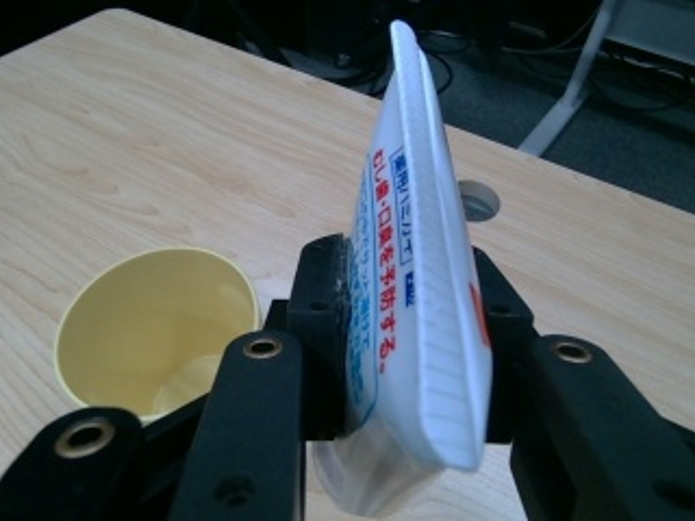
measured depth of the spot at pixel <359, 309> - 8.1 cm.
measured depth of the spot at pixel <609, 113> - 154.0 cm.
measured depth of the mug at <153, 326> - 25.5 cm.
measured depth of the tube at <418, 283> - 6.8 cm.
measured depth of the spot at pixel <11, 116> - 47.2 cm.
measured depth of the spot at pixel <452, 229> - 7.3 cm.
